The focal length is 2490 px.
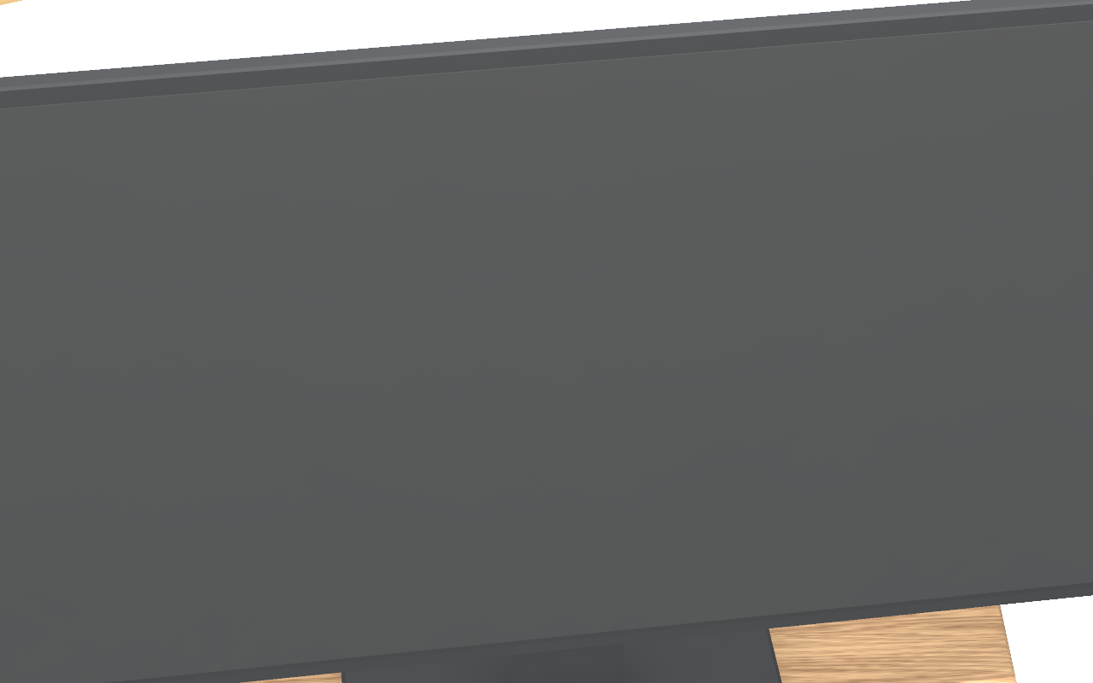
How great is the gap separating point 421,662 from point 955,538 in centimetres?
25.9

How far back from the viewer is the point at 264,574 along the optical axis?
112.0cm

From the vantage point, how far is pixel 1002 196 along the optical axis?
101.4 cm

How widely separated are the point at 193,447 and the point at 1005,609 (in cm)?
141.2

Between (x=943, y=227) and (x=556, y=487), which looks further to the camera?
(x=556, y=487)

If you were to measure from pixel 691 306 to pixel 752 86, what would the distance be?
0.117 m

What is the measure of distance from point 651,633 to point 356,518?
0.559 feet

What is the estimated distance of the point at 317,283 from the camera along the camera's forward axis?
999mm

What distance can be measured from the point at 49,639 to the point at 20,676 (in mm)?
30

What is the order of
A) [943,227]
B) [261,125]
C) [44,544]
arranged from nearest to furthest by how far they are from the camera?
[261,125] → [943,227] → [44,544]

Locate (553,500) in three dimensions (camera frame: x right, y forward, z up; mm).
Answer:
(3, 1111, -71)

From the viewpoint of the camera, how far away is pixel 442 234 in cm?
98.9

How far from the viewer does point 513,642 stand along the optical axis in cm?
117.9

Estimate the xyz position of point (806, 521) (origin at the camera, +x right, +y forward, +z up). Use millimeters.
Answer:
(120, 1143, -83)

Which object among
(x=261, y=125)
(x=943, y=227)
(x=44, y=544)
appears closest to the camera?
(x=261, y=125)

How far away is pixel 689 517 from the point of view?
1.131m

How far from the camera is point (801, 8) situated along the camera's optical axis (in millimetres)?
2978

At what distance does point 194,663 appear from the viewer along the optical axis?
1159 millimetres

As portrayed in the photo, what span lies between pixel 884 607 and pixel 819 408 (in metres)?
0.152

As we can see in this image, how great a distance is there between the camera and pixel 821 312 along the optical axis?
3.439 feet

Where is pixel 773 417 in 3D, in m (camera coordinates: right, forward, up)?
(0.099, 1.091, -0.034)

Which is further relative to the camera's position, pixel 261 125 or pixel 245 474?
pixel 245 474

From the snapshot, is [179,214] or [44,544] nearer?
[179,214]
